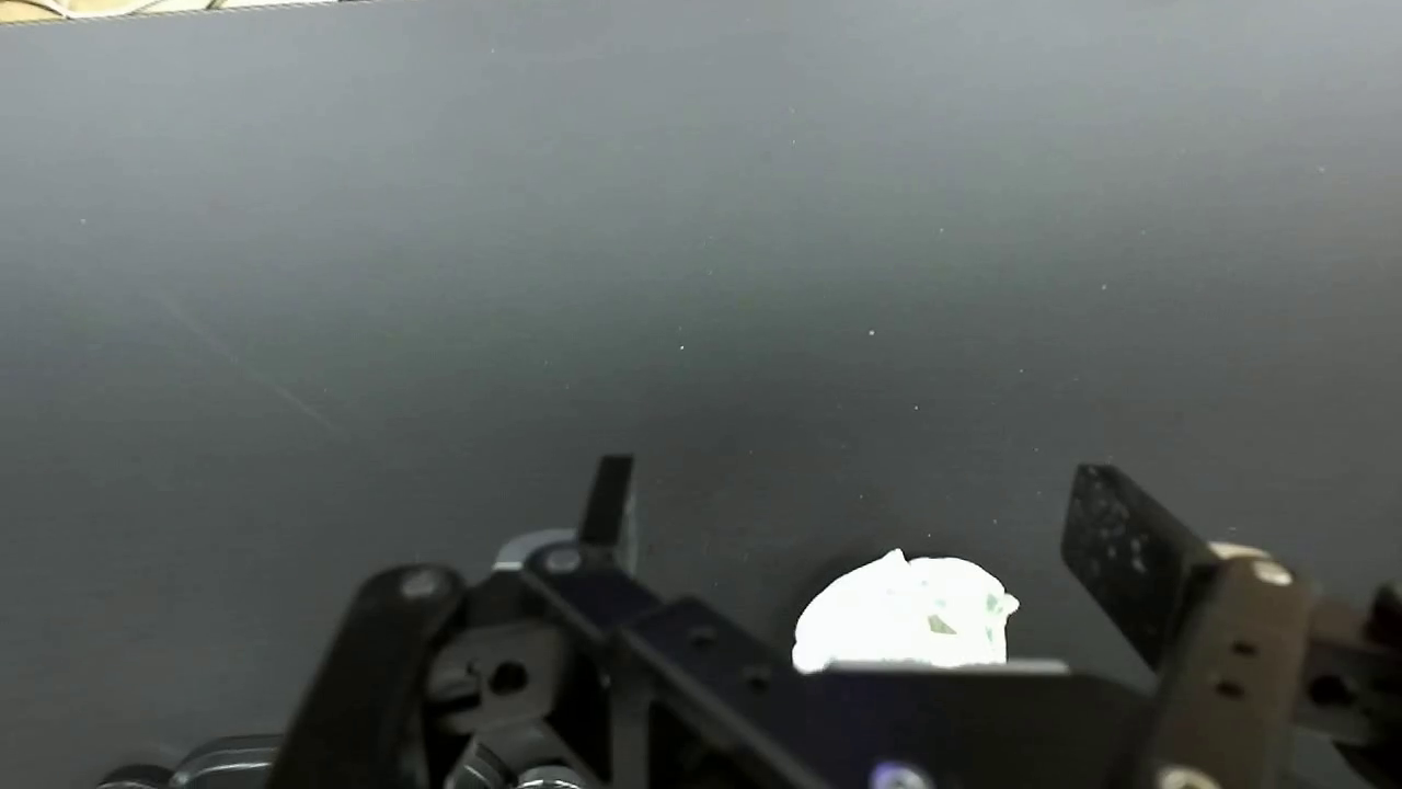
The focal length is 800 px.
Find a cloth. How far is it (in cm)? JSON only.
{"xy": [903, 616], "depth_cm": 48.3}
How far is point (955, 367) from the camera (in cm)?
51.7
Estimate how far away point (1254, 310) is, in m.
0.50
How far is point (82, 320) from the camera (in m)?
0.51
